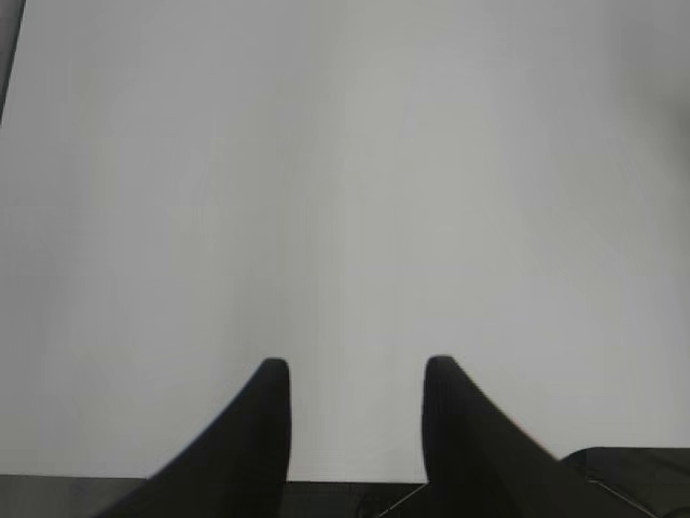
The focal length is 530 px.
Which lies at the greater depth: the spot at pixel (306, 413) or the spot at pixel (601, 41)?

The spot at pixel (601, 41).

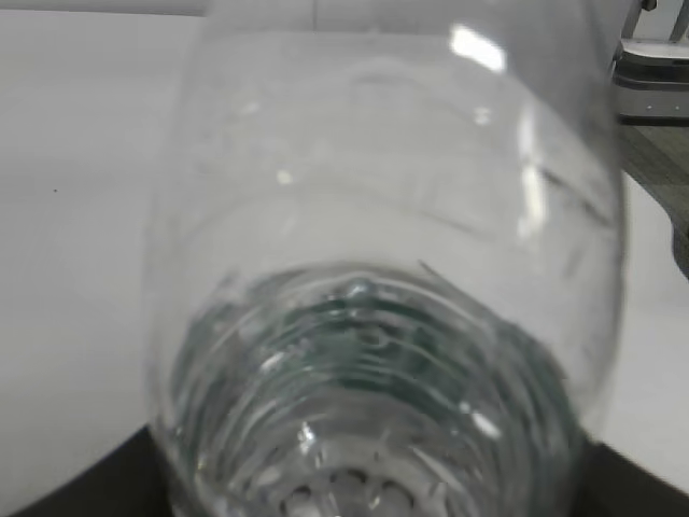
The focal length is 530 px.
Which lies at the greater depth: the spot at pixel (34, 424) or the spot at pixel (661, 117)?

The spot at pixel (661, 117).

